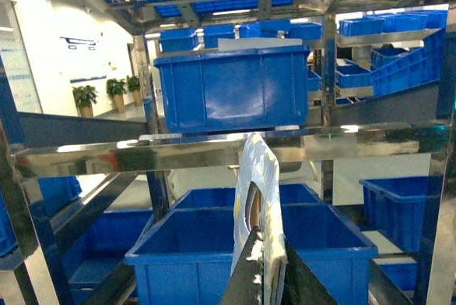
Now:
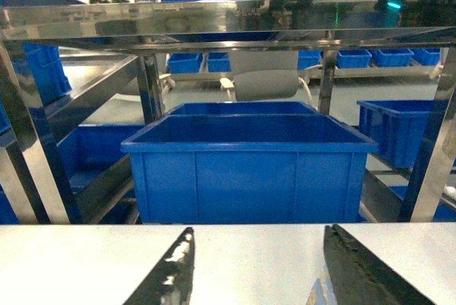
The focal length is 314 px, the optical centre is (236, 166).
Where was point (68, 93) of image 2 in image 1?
[78, 197]
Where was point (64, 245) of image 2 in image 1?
out of view
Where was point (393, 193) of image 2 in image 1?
[401, 292]
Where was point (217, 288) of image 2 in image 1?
out of view
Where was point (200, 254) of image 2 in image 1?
out of view
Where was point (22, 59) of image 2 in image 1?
[35, 190]
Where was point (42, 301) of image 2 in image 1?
out of view
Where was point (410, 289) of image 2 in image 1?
on the gripper
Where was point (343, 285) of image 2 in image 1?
on the gripper
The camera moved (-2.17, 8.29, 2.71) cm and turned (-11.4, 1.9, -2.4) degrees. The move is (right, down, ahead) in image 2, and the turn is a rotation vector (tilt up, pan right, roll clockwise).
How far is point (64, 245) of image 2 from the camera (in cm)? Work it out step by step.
Match in image 1: out of view, so can't triangulate
Depth by eye ≈ 50.8 cm
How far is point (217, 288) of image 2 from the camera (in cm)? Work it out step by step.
Match in image 1: out of view, so can't triangulate
Depth by eye ≈ 43.2 cm
